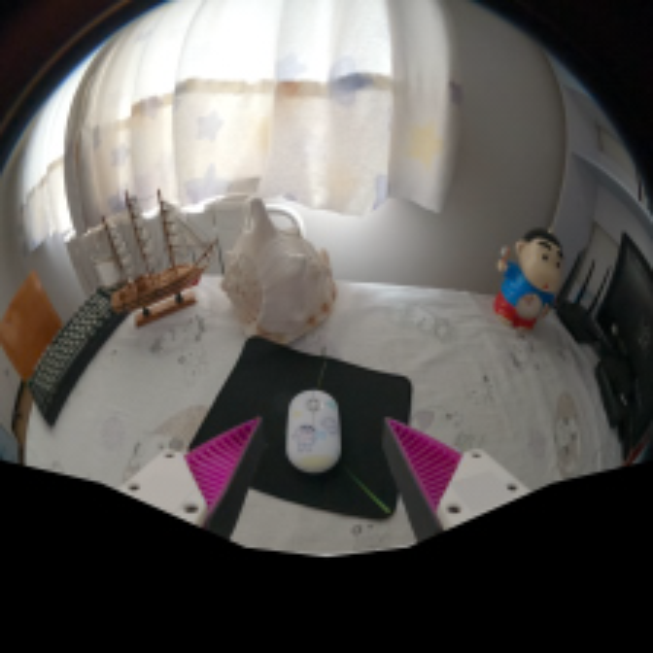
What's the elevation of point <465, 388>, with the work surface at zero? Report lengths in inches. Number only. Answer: 0.0
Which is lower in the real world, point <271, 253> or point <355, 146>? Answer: point <271, 253>
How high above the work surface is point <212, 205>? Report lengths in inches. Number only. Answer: 4.0
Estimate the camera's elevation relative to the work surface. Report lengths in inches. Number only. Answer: 11.5
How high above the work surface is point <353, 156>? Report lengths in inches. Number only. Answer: 9.3
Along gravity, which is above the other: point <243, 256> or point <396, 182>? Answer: point <396, 182>
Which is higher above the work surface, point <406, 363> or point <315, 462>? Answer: point <315, 462>
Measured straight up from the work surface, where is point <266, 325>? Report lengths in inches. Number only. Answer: 1.1
